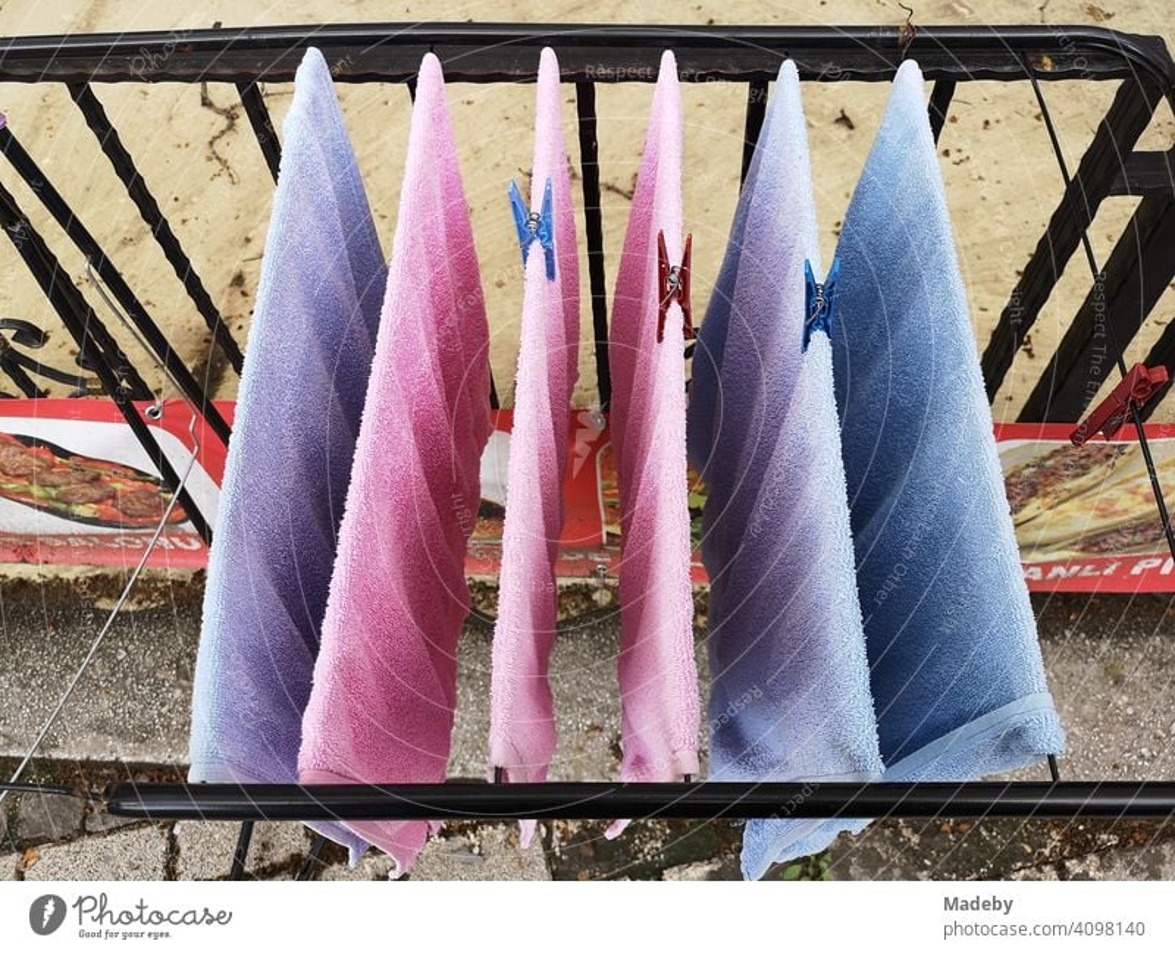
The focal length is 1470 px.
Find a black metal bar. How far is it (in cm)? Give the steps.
Location: (594, 235)
Edge pixels: (585, 82), (605, 408)
Span in the image = √((605 − 585)² + (408 − 82)²) = 327 px
Physical span ≈ 27.9 cm
Depth = focal length × physical span / span in the image = 1470 × 27.9 / 327 = 125.4 cm
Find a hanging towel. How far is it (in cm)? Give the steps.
Location: (410, 501)
Edge pixels: (398, 871), (439, 66)
Span in the image = √((439 − 398)² + (871 − 66)²) = 806 px
Physical span ≈ 55.4 cm
Depth = focal length × physical span / span in the image = 1470 × 55.4 / 806 = 101.0 cm
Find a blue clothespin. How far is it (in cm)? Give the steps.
Location: (535, 226)
Edge pixels: (513, 182), (552, 279)
Span in the image = √((552 − 513)² + (279 − 182)²) = 105 px
Physical span ≈ 6.8 cm
Depth = focal length × physical span / span in the image = 1470 × 6.8 / 105 = 95.2 cm
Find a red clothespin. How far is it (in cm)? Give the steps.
Location: (673, 287)
Edge pixels: (663, 232), (686, 339)
Span in the image = √((686 − 663)² + (339 − 232)²) = 109 px
Physical span ≈ 7.0 cm
Depth = focal length × physical span / span in the image = 1470 × 7.0 / 109 = 94.4 cm
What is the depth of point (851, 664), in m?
0.889
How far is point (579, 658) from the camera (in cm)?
184.7
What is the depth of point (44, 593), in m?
1.931
